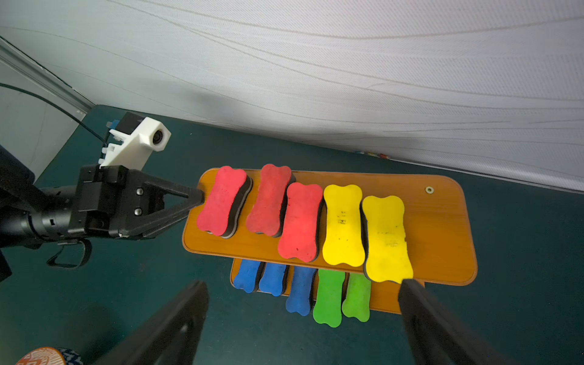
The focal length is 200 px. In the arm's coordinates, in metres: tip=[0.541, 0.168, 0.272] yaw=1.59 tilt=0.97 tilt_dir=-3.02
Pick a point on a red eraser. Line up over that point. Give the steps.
Red eraser: at (297, 245)
Going straight down, the gripper lands at: (322, 298)
Gap right in the picture ≈ -0.016 m
Gap up in the picture ≈ 0.040 m
Picture right, in the arm's axes = (cos(yaw), sin(yaw)) = (cos(1.59), sin(1.59)) = (-0.019, 1.000)
Picture up, in the arm's axes = (-sin(yaw), cos(yaw)) = (-1.000, -0.019)
Move = gap right * picture right + gap up * picture up = -0.016 * (-0.019, 1.000) + 0.040 * (-1.000, -0.019) = (-0.040, -0.017) m
New position = tip + move = (0.541, 0.168) + (-0.040, -0.017) = (0.501, 0.151) m
Distance to move = sqrt((-0.040)^2 + (-0.017)^2) = 0.043 m
Already lined up (within 0.02 m)? 0.043 >= 0.02, so no
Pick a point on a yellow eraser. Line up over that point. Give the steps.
Yellow eraser: at (343, 250)
Going straight down, the gripper lands at: (322, 298)
Gap right in the picture ≈ 0.026 m
Gap up in the picture ≈ 0.035 m
Picture right, in the arm's axes = (cos(yaw), sin(yaw)) = (cos(1.59), sin(1.59)) = (-0.019, 1.000)
Picture up, in the arm's axes = (-sin(yaw), cos(yaw)) = (-1.000, -0.019)
Move = gap right * picture right + gap up * picture up = 0.026 * (-0.019, 1.000) + 0.035 * (-1.000, -0.019) = (-0.035, 0.025) m
New position = tip + move = (0.541, 0.168) + (-0.035, 0.025) = (0.506, 0.193) m
Distance to move = sqrt((-0.035)^2 + 0.025^2) = 0.043 m
Already lined up (within 0.02 m)? 0.043 >= 0.02, so no
